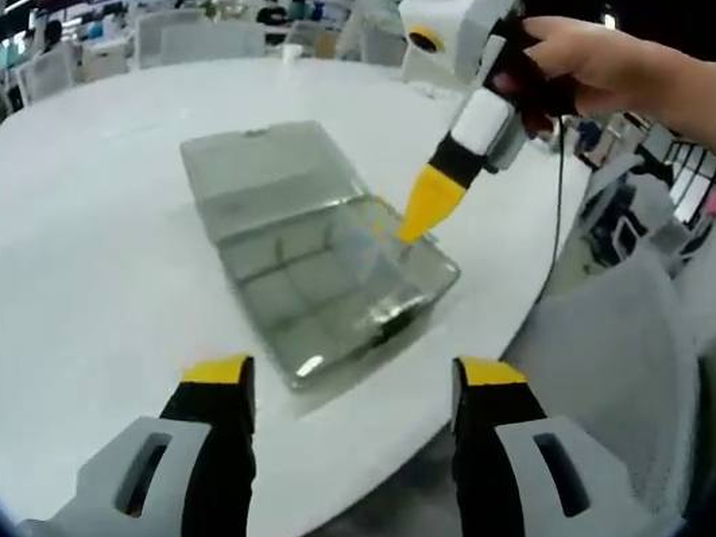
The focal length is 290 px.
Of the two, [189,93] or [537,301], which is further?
[189,93]

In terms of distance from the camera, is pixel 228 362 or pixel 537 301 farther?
pixel 537 301

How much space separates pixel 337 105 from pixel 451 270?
0.525 m

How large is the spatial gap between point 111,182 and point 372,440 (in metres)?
0.405

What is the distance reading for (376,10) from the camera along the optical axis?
3.396 feet

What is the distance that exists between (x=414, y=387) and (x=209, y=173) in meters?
0.254

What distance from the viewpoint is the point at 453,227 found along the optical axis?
1.191 ft

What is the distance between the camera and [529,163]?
2.335 ft

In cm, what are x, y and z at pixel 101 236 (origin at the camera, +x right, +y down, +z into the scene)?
(-26.4, -2.4, 20.6)

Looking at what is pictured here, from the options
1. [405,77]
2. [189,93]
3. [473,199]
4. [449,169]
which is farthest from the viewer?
[405,77]

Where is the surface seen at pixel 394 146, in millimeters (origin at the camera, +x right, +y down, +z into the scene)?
(69, -223, 492)

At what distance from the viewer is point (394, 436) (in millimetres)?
179

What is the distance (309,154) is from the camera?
289 mm

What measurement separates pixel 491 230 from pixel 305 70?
844 millimetres

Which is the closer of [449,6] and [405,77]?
[449,6]

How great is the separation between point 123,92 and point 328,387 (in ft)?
2.781

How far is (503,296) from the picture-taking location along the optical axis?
30.1cm

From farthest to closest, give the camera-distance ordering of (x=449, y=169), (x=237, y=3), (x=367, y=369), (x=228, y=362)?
1. (x=237, y=3)
2. (x=367, y=369)
3. (x=449, y=169)
4. (x=228, y=362)

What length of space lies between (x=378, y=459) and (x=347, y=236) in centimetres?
20.8

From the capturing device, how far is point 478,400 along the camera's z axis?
0.080 metres

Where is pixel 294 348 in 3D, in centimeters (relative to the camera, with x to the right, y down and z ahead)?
(-4.6, 6.0, 20.4)

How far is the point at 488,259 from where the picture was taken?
1.106 feet

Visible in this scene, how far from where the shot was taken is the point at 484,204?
434 mm
